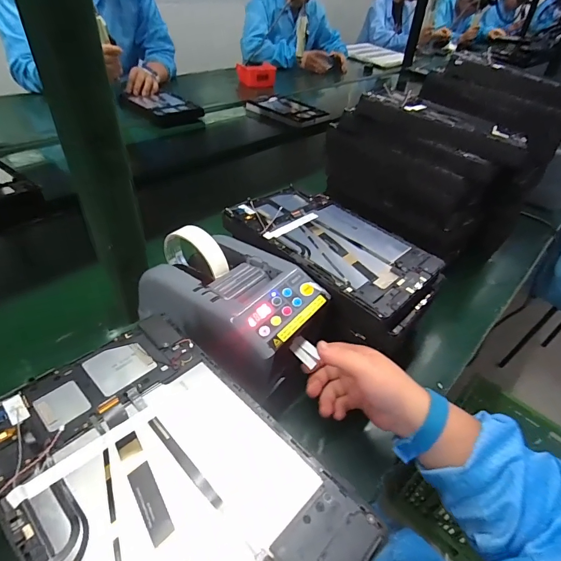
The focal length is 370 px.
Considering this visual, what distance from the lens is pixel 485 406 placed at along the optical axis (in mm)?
1133

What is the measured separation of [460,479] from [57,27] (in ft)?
1.563

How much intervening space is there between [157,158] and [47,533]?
211.7cm

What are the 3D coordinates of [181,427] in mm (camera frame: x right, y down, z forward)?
(-68, 101, 257)

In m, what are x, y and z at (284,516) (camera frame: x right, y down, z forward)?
(0.003, 0.141, 0.219)

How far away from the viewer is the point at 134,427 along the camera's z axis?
0.840 ft

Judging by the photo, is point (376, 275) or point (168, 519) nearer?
point (168, 519)

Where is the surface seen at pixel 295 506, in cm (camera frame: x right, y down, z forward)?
(1.0, 13.8, 22.3)

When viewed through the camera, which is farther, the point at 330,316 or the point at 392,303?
the point at 330,316

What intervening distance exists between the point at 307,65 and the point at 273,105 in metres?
0.770

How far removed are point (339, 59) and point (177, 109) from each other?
1.168 meters

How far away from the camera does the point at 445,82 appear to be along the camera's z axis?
62.7 cm

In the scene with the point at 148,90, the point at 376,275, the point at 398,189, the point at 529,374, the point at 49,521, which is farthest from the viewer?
the point at 529,374

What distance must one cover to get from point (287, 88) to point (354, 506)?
184.2cm

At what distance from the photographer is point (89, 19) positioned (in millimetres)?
299

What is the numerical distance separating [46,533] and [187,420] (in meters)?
0.093

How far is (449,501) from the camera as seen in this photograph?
325mm

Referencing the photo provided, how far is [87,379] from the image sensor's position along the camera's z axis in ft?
0.925

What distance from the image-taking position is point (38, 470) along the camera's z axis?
0.763 ft

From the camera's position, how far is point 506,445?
308 mm

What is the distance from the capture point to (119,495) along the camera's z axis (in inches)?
8.84

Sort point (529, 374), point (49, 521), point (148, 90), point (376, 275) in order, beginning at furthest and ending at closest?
1. point (529, 374)
2. point (148, 90)
3. point (376, 275)
4. point (49, 521)
